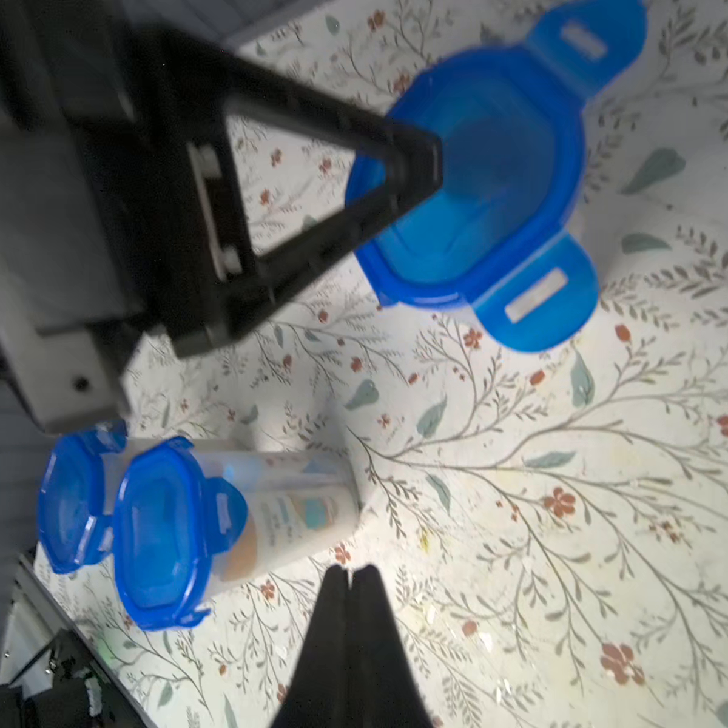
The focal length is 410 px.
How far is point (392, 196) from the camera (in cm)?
12.0
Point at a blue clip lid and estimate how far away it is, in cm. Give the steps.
Pixel: (178, 517)
Edge pixels: (134, 620), (199, 466)
Apparent size = √((199 - 134)² + (620 - 466)²) = 167 px
Real size ≈ 8.2 cm
Depth = focal length · real size / apparent size = 410 · 8.2 / 167 = 20.1 cm
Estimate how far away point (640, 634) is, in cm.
21.2
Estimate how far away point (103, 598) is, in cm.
51.2
